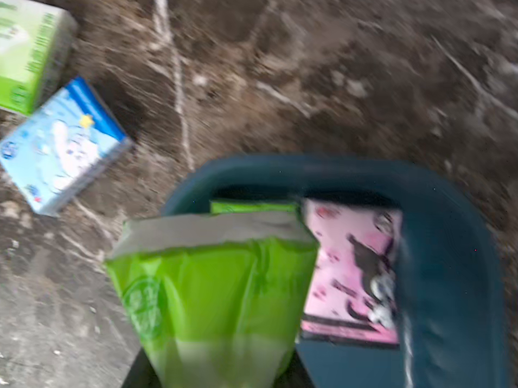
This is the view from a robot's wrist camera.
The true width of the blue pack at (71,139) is 2.8 inches.
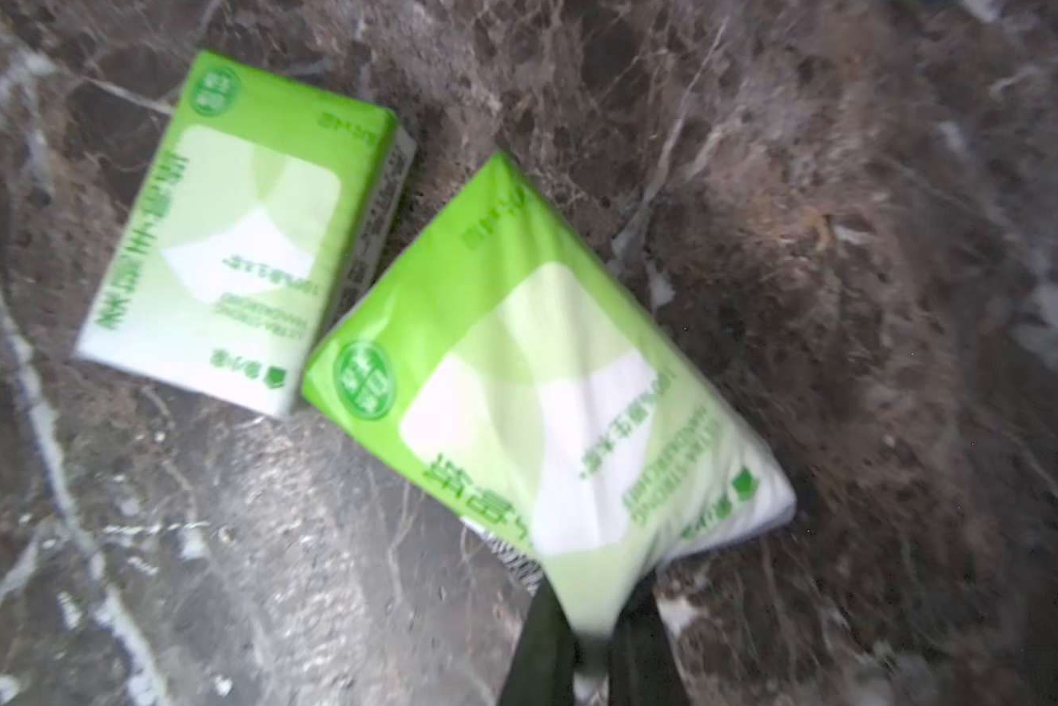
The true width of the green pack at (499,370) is 1.7 inches.
